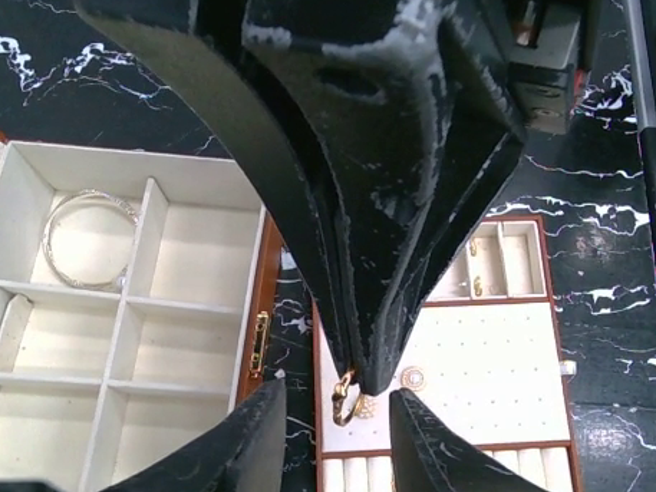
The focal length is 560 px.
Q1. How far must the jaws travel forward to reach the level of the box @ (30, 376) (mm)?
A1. Around 109 millimeters forward.

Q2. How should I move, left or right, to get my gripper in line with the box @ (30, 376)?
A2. My answer: left.

